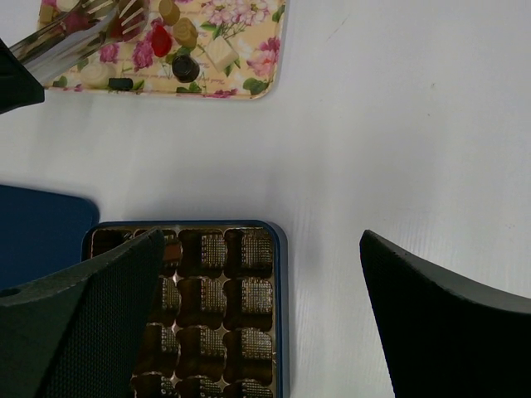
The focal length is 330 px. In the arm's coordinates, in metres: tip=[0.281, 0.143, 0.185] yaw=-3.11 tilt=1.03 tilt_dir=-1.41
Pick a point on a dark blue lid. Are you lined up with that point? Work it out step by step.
Dark blue lid: pixel (45, 225)
Where the gripper would land if lowered straight down: (300, 241)
Error right in the picture ≈ -0.292 m
Error up in the picture ≈ 0.016 m
Picture right, in the arm's axes = (cos(yaw), sin(yaw)) = (cos(-3.11), sin(-3.11)) = (-1.000, -0.032)
Picture up, in the arm's axes = (-sin(yaw), cos(yaw)) = (0.032, -1.000)
Move = error right × picture right + error up × picture up = -0.292 × (-1.000, -0.032) + 0.016 × (0.032, -1.000) = (0.293, -0.007) m
Goal = tip + move = (0.281, 0.143) + (0.293, -0.007) = (0.574, 0.136) m
Length of the move = √(0.293² + (-0.007)²) = 0.293 m
Lined up (within 0.02 m)? 0.293 ≥ 0.02, so no
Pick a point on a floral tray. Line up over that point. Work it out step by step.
Floral tray: pixel (250, 24)
Where the gripper would land if lowered straight down: (300, 241)
Error right in the picture ≈ -0.050 m
Error up in the picture ≈ 0.230 m
Picture right, in the arm's axes = (cos(yaw), sin(yaw)) = (cos(-3.11), sin(-3.11)) = (-1.000, -0.032)
Picture up, in the arm's axes = (-sin(yaw), cos(yaw)) = (0.032, -1.000)
Move = error right × picture right + error up × picture up = -0.050 × (-1.000, -0.032) + 0.230 × (0.032, -1.000) = (0.057, -0.228) m
Goal = tip + move = (0.281, 0.143) + (0.057, -0.228) = (0.338, -0.085) m
Length of the move = √(0.057² + (-0.228)²) = 0.235 m
Lined up before moving (within 0.02 m)? 0.235 ≥ 0.02, so no
